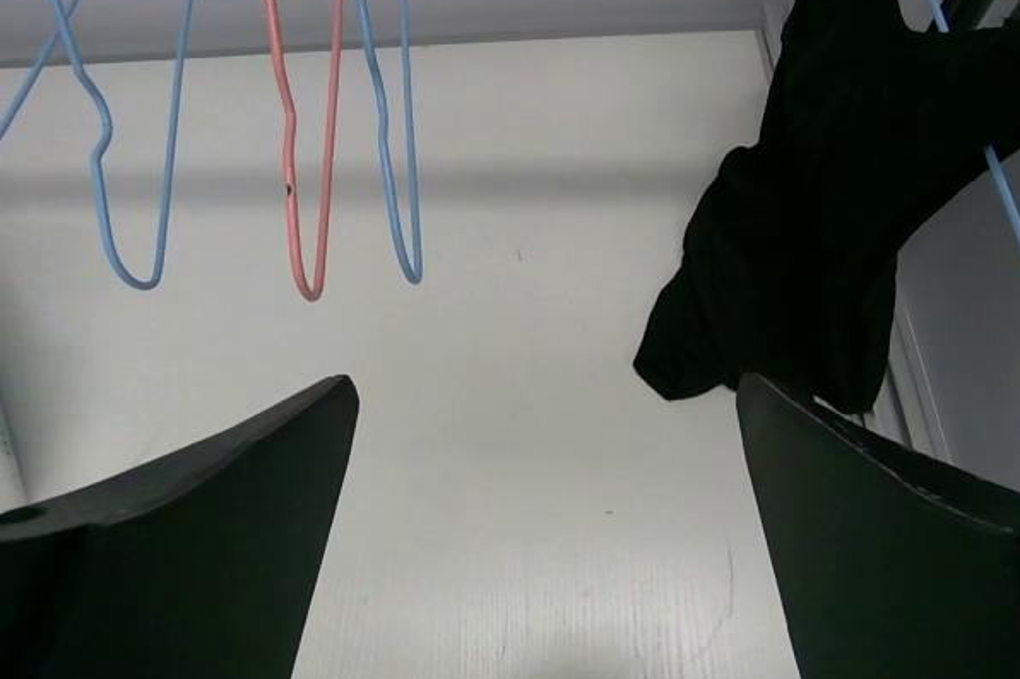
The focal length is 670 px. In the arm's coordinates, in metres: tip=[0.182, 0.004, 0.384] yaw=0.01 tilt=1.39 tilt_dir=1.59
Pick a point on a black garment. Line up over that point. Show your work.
Black garment: pixel (883, 112)
Spot straight below the gripper: (572, 593)
Offset right in the picture ≈ 0.169 m
Offset up in the picture ≈ 0.200 m
Picture right, in the arm's axes = (cos(yaw), sin(yaw)) = (cos(0.01), sin(0.01)) = (1.000, 0.010)
Picture up, in the arm's axes = (-sin(yaw), cos(yaw)) = (-0.010, 1.000)
Move = offset right × picture right + offset up × picture up = 0.169 × (1.000, 0.010) + 0.200 × (-0.010, 1.000) = (0.167, 0.202) m
Goal = tip + move = (0.182, 0.004) + (0.167, 0.202) = (0.349, 0.206) m
Length of the move = √(0.167² + 0.202²) = 0.262 m
Lined up before the move (within 0.02 m)? 0.262 ≥ 0.02, so no
